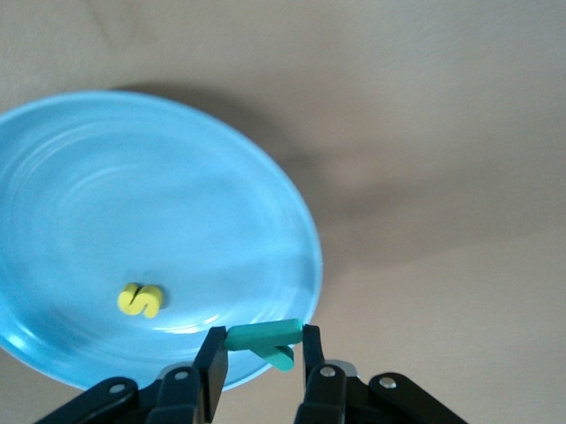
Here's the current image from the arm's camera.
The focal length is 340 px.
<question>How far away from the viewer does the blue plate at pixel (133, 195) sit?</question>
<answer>The image puts the blue plate at pixel (133, 195) at a depth of 0.191 meters.</answer>
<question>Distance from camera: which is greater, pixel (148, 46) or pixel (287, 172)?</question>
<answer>Measured from the camera, the farther of pixel (148, 46) and pixel (287, 172) is pixel (287, 172).</answer>
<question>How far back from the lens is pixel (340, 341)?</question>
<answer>Pixel (340, 341) lies at roughly 0.250 meters from the camera.</answer>
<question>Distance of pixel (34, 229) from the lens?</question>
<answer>The camera depth at pixel (34, 229) is 0.193 meters.</answer>
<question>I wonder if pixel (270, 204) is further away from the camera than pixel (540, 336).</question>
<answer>No</answer>
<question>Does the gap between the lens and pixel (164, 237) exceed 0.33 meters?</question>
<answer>No</answer>
